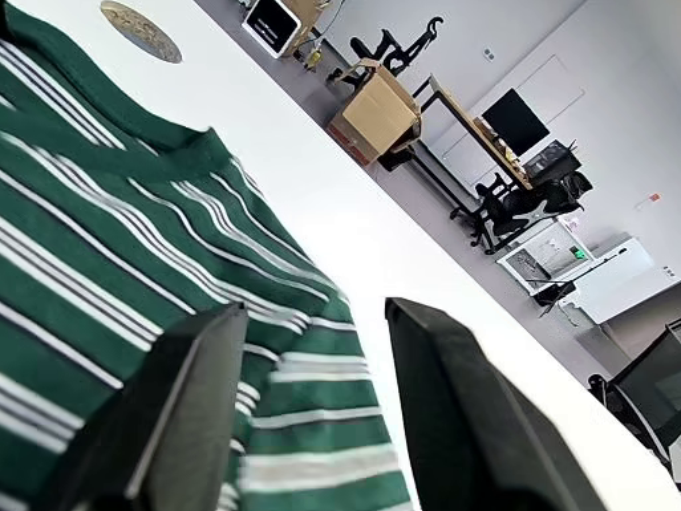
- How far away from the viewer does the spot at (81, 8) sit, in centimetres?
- Somewhere near 28.6 centimetres.
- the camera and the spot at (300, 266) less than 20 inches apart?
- yes
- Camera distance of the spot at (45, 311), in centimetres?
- Estimated at 12.7 centimetres.
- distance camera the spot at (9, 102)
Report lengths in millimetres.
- The camera is 179 millimetres from the spot at (9, 102).
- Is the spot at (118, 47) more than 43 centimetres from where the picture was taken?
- no
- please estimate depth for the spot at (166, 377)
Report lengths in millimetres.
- The depth is 63 millimetres.
